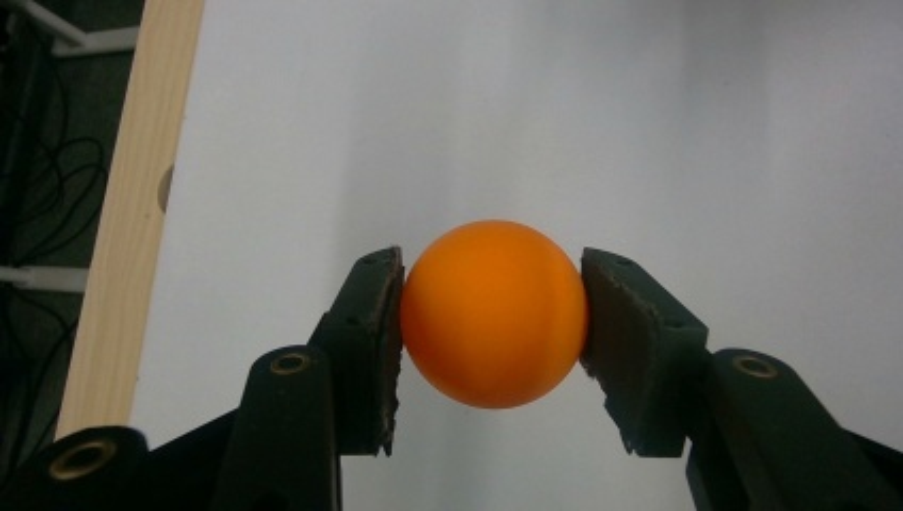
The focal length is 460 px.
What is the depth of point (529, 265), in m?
0.080
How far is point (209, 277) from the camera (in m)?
0.329
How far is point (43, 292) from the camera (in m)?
1.297
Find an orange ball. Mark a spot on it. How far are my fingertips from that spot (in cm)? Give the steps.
Where the fingertips would meet: at (491, 286), depth: about 11.4 cm
Orange ball: at (493, 297), depth: about 7.6 cm
Forward = object depth - fingertip depth = 7.6 - 11.4 = -3.8 cm
Right of the fingertips: about -0.3 cm
Down from the fingertips: about -0.1 cm
Straight-line distance = sqrt(forward^2 + right^2 + down^2) = sqrt((-3.8)^2 + (-0.3)^2 + (-0.1)^2) = 3.8 cm
